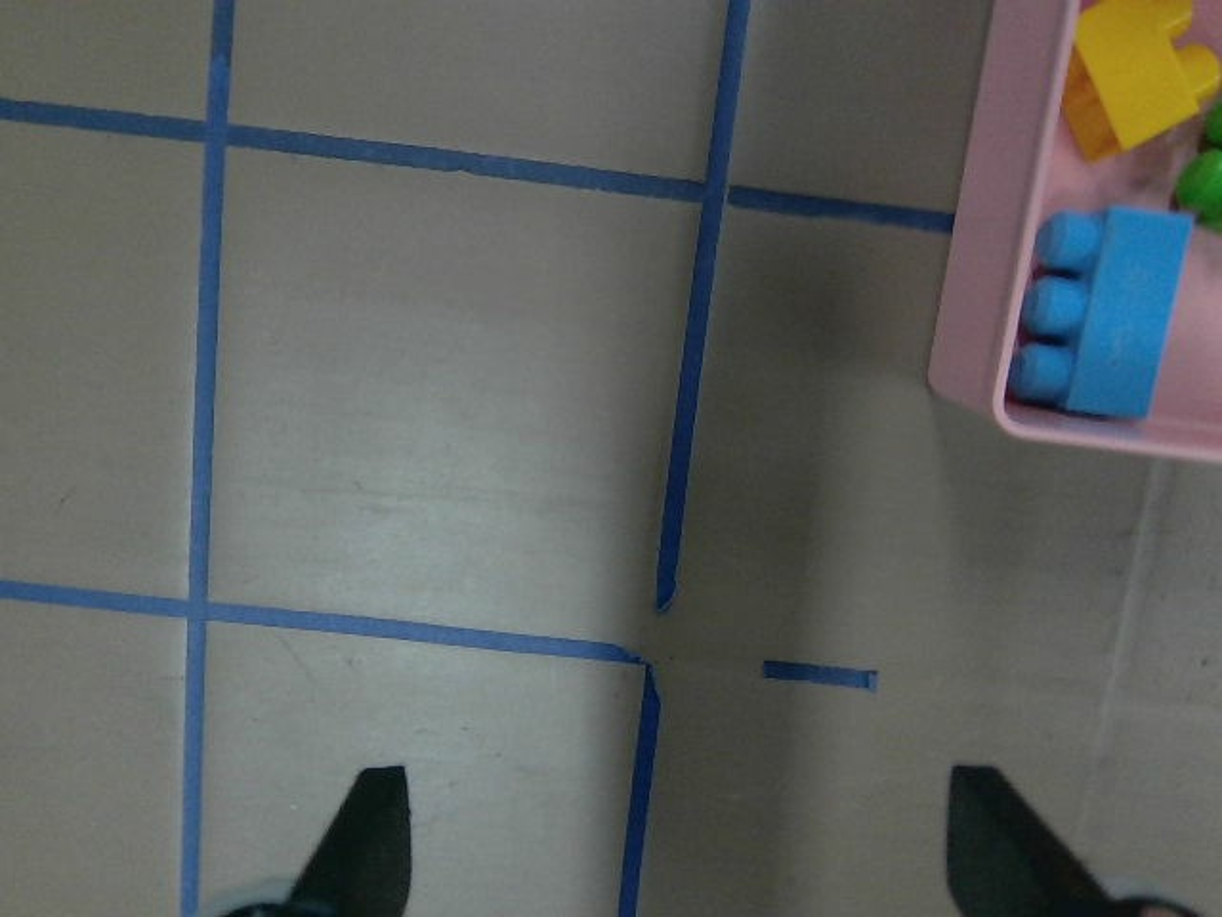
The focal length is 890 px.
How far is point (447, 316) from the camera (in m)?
0.44
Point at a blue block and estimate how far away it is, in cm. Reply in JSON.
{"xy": [1096, 314], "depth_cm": 40.3}
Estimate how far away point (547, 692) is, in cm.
46.7
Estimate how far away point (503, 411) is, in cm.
44.4
